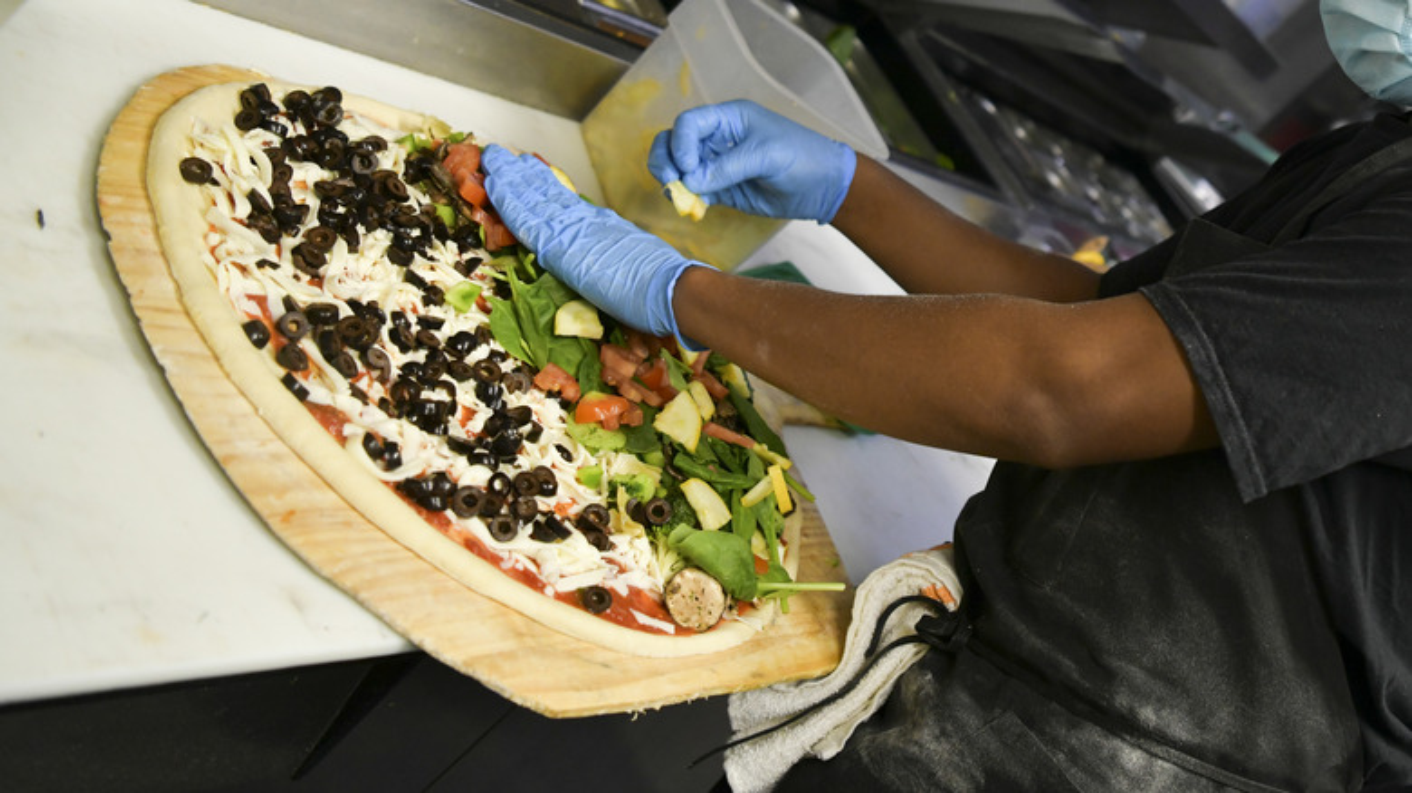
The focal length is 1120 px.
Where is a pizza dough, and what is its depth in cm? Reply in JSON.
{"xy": [312, 435], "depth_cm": 55.1}
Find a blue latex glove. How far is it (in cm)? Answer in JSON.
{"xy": [585, 243], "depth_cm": 70.7}
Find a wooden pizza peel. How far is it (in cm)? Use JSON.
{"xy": [386, 560], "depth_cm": 54.9}
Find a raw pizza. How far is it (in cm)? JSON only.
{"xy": [467, 375], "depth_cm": 65.0}
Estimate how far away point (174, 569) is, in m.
0.491
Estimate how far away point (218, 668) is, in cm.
47.8
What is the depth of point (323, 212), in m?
0.652
